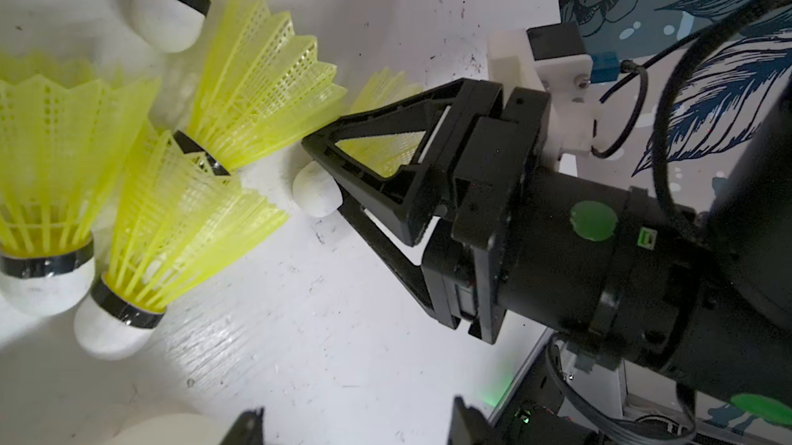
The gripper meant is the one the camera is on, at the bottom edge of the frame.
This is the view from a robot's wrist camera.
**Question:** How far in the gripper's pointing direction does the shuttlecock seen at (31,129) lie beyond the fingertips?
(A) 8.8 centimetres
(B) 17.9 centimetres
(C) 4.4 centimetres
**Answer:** C

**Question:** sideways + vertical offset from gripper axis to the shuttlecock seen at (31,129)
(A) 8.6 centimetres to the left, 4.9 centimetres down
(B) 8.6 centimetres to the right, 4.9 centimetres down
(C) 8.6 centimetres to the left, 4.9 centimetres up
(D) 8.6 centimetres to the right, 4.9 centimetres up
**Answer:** C

